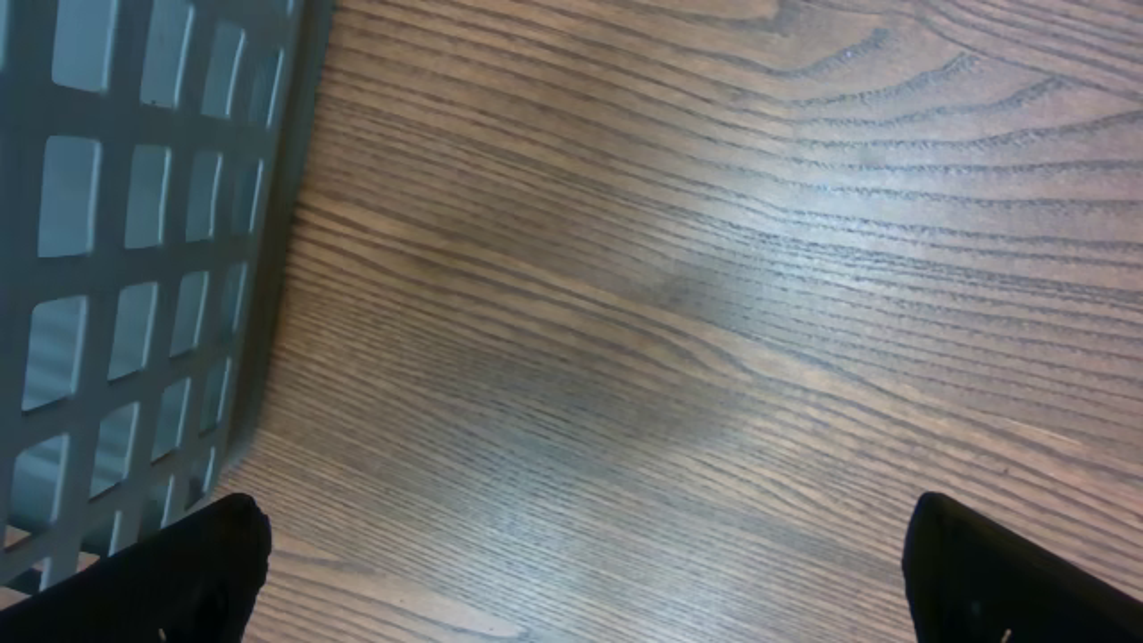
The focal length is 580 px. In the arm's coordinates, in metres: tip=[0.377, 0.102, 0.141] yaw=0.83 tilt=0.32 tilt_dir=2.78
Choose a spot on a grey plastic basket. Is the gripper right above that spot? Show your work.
Grey plastic basket: at (149, 113)
Where the gripper would land: (616, 350)
Offset right in the image ≈ -0.109 m
Offset up in the image ≈ 0.075 m
Image right, in the arm's axes = (cos(yaw), sin(yaw)) = (cos(0.83), sin(0.83)) = (0.675, 0.738)
Image up, in the arm's axes = (-sin(yaw), cos(yaw)) = (-0.738, 0.675)
Move = offset right * image right + offset up * image up = -0.109 * (0.675, 0.738) + 0.075 * (-0.738, 0.675) = (-0.129, -0.030) m
Target = tip + move = (0.377, 0.102) + (-0.129, -0.030) = (0.248, 0.072) m
Distance to move = sqrt((-0.129)^2 + (-0.030)^2) = 0.132 m
Lined up (within 0.02 m)? 0.132 >= 0.02, so no
